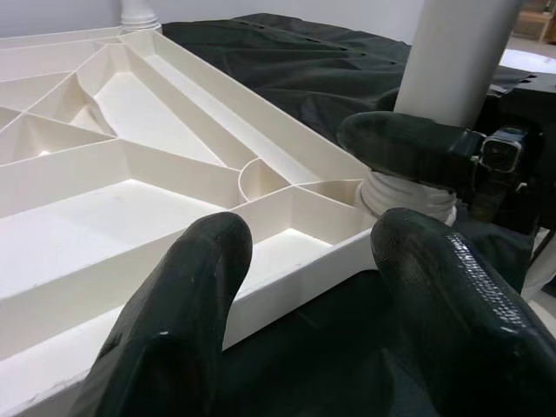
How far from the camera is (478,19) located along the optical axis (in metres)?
0.129

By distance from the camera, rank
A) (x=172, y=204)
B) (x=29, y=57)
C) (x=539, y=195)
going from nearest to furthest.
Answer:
(x=539, y=195), (x=172, y=204), (x=29, y=57)

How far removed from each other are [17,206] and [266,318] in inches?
5.80

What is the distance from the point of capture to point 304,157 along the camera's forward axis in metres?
0.239

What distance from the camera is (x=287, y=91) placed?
34.6 cm

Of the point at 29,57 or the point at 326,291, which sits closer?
the point at 326,291

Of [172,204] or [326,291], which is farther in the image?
[172,204]

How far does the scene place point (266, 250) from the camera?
18.6cm

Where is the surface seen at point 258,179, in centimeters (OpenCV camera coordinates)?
(-1.4, -1.7, 20.8)

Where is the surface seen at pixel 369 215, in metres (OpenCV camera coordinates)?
(0.043, 0.004, 0.172)

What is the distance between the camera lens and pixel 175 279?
0.210ft

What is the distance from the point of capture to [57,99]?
256mm

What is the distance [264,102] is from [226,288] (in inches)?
8.29

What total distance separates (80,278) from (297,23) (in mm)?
573

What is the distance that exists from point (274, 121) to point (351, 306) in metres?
0.154

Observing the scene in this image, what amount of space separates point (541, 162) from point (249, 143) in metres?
0.180

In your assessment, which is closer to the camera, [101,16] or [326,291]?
[326,291]

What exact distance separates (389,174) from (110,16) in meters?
0.472

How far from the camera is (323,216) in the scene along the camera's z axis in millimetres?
183

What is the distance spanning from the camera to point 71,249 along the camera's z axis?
16.8 cm

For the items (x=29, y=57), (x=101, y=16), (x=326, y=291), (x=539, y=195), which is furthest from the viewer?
(x=101, y=16)

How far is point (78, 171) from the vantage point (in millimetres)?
195

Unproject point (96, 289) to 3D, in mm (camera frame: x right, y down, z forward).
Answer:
(-76, 33, 143)
